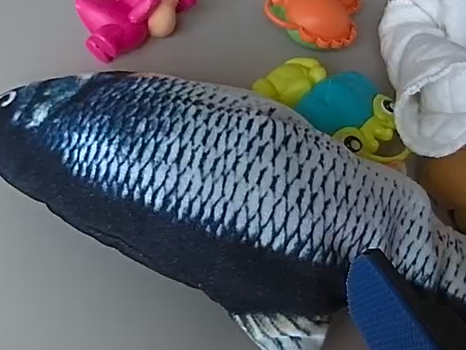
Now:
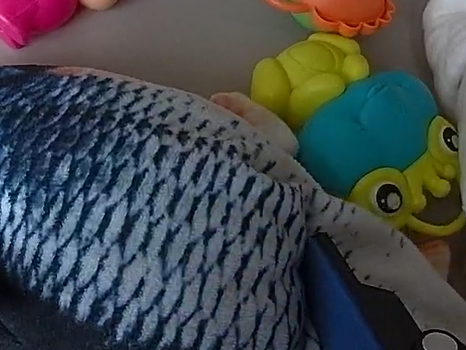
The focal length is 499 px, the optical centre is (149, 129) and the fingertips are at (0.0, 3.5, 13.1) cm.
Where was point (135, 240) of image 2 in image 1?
[185, 160]
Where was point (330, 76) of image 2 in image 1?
[303, 81]
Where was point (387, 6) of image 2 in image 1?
[351, 32]
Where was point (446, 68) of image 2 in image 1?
[392, 58]
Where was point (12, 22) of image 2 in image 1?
[109, 41]
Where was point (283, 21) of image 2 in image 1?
[281, 39]
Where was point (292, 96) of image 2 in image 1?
[280, 94]
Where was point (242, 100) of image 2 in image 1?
[249, 91]
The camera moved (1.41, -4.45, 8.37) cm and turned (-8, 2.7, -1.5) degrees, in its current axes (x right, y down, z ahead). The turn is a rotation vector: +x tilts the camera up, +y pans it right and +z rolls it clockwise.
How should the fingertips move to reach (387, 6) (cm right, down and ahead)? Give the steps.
Match in image 1: (351, 32)
Lens distortion: large, but it has little effect on this depth
With the camera's turn undone = (351, 32) rotated by (8, -2.7, 1.5) degrees = (334, -35)
Disparity in x = 334 - 387 = -53 px
Pixels from centre = 334 - 149 = 185 px
Depth = (focal length · move right - pixels from centre · move ahead) / disparity = (499 · 1.41 - 185 · 8.37) / (-53) = (703.59 - 1548.45) / (-53) = -844.86 / (-53) = 15.9 cm
Right of the camera ≈ 8.4 cm
Down from the camera ≈ -4.4 cm
From the fingertips = (right, down, depth) - fingertips = (8.4, -4.4, 15.9) - (0.0, 3.5, 13.1) = (8.4, -7.9, 2.8) cm
Between the fingers? no
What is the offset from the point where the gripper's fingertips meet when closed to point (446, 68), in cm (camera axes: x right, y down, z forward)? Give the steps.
Match in image 1: (392, 58)
Lens distortion: large, but it has little effect on this depth
With the camera's turn undone = (392, 58) rotated by (8, -2.7, 1.5) degrees = (373, -6)
Disparity in y = -6 - 68 = -74 px
Pixels from centre = -6 - 129 = -135 px
Depth = (focal length · move down - pixels from centre · move ahead) / disparity = (499 · (-4.45) - (-135) · 8.37) / (-74) = (-2220.55 - (-1129.95)) / (-74) = -1090.6 / (-74) = 14.7 cm
Right of the camera ≈ 10.1 cm
Down from the camera ≈ -2.1 cm
From the fingertips = (right, down, depth) - fingertips = (10.1, -2.1, 14.7) - (0.0, 3.5, 13.1) = (10.1, -5.6, 1.6) cm
Between the fingers? no
